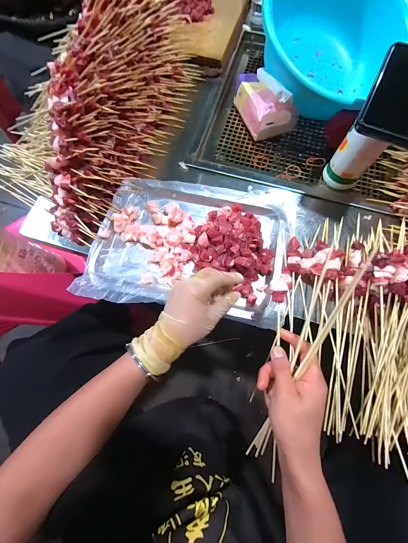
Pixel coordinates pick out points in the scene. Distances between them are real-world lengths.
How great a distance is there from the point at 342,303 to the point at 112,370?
33.7cm

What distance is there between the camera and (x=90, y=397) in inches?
10.58

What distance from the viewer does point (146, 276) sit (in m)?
0.384

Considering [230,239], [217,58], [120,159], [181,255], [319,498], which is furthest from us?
[217,58]

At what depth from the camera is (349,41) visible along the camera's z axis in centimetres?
49.6

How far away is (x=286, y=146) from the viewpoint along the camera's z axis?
0.487 meters

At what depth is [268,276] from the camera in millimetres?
376

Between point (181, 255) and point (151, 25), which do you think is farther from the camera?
point (151, 25)

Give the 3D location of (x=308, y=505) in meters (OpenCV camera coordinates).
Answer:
(0.100, 0.225, 0.226)

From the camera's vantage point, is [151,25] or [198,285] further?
[151,25]

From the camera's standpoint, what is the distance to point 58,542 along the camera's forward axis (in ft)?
0.963

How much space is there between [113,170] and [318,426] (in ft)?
1.612

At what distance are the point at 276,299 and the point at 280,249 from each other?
12.6 cm

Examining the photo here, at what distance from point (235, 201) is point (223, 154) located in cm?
13.8

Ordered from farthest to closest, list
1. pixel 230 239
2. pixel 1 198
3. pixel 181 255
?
pixel 1 198
pixel 181 255
pixel 230 239

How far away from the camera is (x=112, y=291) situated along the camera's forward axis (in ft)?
1.175

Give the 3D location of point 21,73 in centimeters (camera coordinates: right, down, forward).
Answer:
(-50.5, -54.9, 64.4)

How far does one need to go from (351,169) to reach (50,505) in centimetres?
60.2

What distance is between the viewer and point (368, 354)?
1.142ft

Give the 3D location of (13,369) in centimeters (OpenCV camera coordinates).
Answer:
(-25.6, 13.1, 31.5)

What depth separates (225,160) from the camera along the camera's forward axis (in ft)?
1.574

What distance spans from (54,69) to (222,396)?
90.8 centimetres
